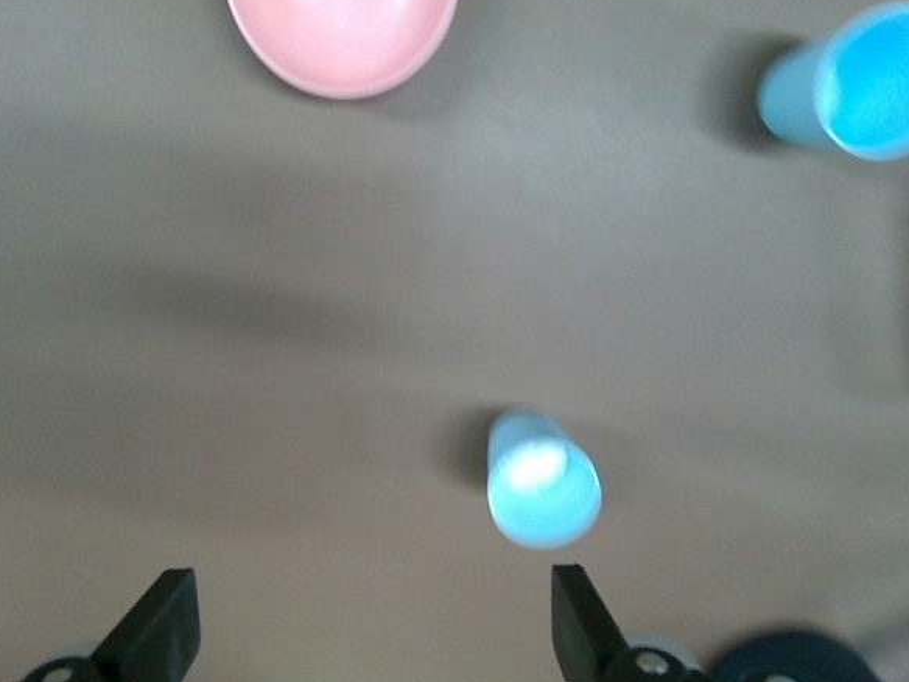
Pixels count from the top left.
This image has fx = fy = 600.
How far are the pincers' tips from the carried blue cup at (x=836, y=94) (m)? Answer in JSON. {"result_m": 0.446}
